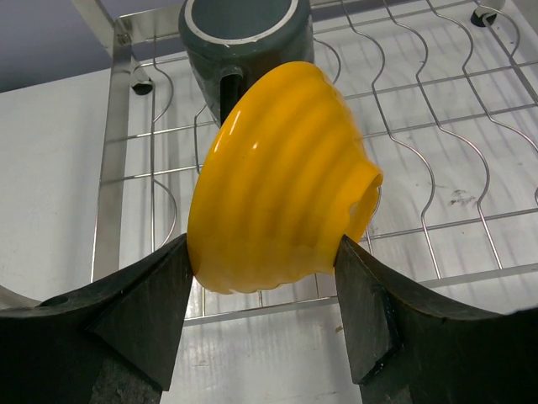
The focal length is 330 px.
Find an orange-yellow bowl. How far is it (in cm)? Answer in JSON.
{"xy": [286, 168], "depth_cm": 12.6}
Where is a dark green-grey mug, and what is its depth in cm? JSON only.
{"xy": [245, 43], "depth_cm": 18.8}
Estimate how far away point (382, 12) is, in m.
0.378
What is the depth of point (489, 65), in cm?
33.2
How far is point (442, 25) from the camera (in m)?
0.361
